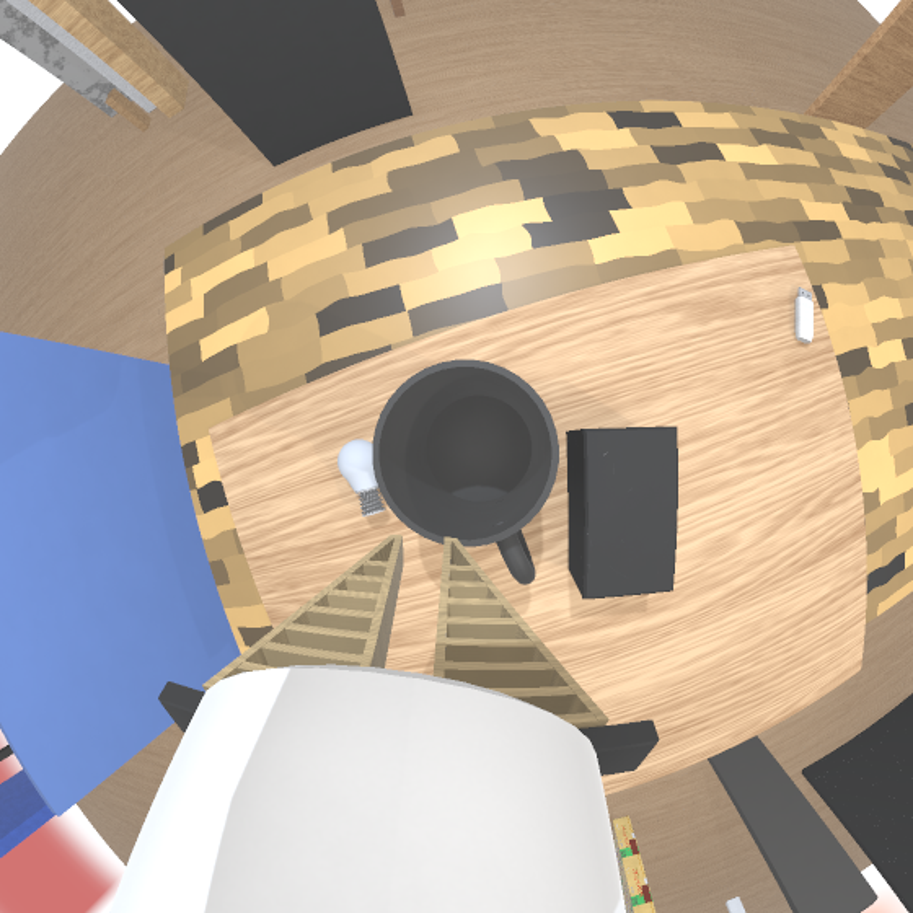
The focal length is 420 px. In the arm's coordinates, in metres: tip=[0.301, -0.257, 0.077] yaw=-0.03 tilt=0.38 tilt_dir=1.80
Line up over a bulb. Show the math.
Bulb: at (361, 475)
Going straight down, the gripper lands at: (463, 494)
Gap right in the picture ≈ -0.063 m
Gap up in the picture ≈ 0.011 m
Picture right, in the arm's axes = (cos(yaw), sin(yaw)) = (cos(-0.03), sin(-0.03)) = (1.000, -0.030)
Picture up, in the arm's axes = (-sin(yaw), cos(yaw)) = (0.030, 1.000)
Move = gap right × picture right + gap up × picture up = -0.063 × (1.000, -0.030) + 0.011 × (0.030, 1.000) = (-0.063, 0.013) m
Target = tip + move = (0.301, -0.257) + (-0.063, 0.013) = (0.238, -0.244) m
Length of the move = √((-0.063)² + 0.013²) = 0.064 m
Lined up before moving (within 0.02 m)? 0.064 ≥ 0.02, so no
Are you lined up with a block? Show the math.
Block: at (621, 509)
Going straight down, the gripper lands at: (463, 494)
Gap right in the picture ≈ 0.089 m
Gap up in the picture ≈ 0.003 m
Picture right, in the arm's axes = (cos(yaw), sin(yaw)) = (cos(-0.03), sin(-0.03)) = (1.000, -0.030)
Picture up, in the arm's axes = (-sin(yaw), cos(yaw)) = (0.030, 1.000)
Move = gap right × picture right + gap up × picture up = 0.089 × (1.000, -0.030) + 0.003 × (0.030, 1.000) = (0.089, 0.000) m
Target = tip + move = (0.301, -0.257) + (0.089, 0.000) = (0.390, -0.257) m
Length of the move = √(0.089² + 0.000²) = 0.089 m
Lined up (within 0.02 m)? 0.089 ≥ 0.02, so no
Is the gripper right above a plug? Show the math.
Plug: at (804, 317)
Going straight down, the gripper lands at: (463, 494)
Gap right in the picture ≈ 0.265 m
Gap up in the picture ≈ 0.145 m
Picture right, in the arm's axes = (cos(yaw), sin(yaw)) = (cos(-0.03), sin(-0.03)) = (1.000, -0.030)
Picture up, in the arm's axes = (-sin(yaw), cos(yaw)) = (0.030, 1.000)
Move = gap right × picture right + gap up × picture up = 0.265 × (1.000, -0.030) + 0.145 × (0.030, 1.000) = (0.269, 0.137) m
Target = tip + move = (0.301, -0.257) + (0.269, 0.137) = (0.570, -0.120) m
Length of the move = √(0.269² + 0.137²) = 0.302 m
Lined up (within 0.02 m)? 0.302 ≥ 0.02, so no
